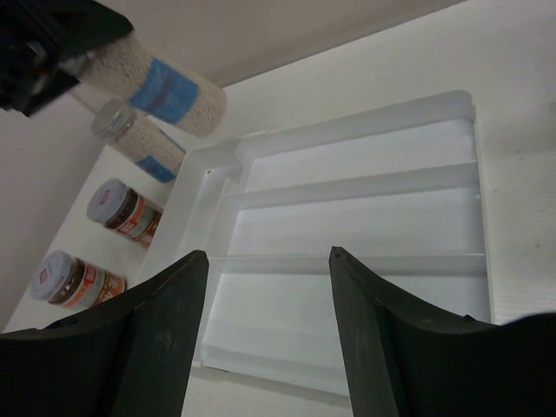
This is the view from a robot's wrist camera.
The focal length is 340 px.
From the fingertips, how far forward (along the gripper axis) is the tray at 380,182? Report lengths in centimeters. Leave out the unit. 14.6
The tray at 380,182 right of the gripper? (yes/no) yes
